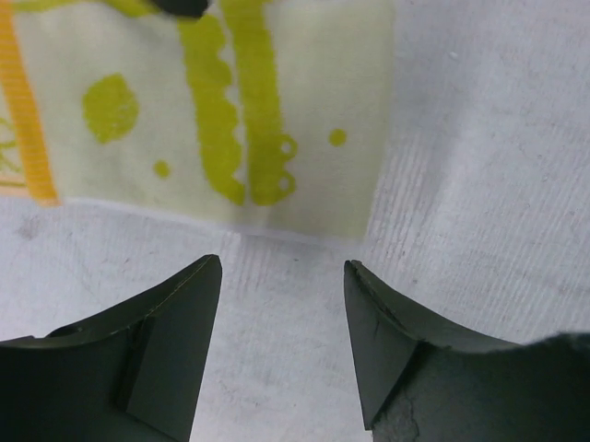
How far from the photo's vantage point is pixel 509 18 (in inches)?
7.22

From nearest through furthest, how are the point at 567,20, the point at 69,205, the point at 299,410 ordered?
the point at 567,20, the point at 69,205, the point at 299,410

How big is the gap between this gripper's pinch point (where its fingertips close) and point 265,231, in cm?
7.2

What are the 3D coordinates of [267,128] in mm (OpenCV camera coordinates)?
(-14, -54, 203)

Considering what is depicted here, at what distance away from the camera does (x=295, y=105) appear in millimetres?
200

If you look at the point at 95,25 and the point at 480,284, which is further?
the point at 480,284

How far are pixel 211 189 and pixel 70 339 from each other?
15.4cm

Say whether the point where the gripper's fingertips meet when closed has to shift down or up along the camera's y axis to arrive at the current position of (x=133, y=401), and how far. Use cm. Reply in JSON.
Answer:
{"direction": "down", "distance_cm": 1.9}

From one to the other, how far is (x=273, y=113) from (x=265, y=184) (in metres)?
0.04

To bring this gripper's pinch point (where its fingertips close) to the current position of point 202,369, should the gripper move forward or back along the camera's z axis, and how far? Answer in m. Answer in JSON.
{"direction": "back", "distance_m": 0.024}

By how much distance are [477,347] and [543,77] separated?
18.9 centimetres

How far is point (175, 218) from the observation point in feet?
0.72

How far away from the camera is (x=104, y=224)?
0.738 ft

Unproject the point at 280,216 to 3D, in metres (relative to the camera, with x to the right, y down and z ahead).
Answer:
(-0.007, -0.005, 0.216)

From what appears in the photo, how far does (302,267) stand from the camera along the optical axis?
8.79 inches

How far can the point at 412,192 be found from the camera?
208 mm

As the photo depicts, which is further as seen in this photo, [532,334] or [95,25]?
[532,334]

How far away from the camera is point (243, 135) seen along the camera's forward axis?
20.4 centimetres

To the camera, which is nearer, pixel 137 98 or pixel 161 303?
pixel 161 303

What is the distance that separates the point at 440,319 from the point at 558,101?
0.571ft

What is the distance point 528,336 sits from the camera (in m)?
0.23

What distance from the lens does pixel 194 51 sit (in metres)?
0.19

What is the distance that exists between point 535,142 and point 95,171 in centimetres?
25.3

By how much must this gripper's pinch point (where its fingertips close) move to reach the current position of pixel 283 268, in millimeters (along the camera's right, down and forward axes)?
(-1, 10, 75)

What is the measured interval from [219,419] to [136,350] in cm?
21.2

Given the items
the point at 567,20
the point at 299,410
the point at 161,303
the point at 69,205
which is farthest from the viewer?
the point at 299,410

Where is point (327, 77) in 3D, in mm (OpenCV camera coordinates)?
(19, -80, 196)
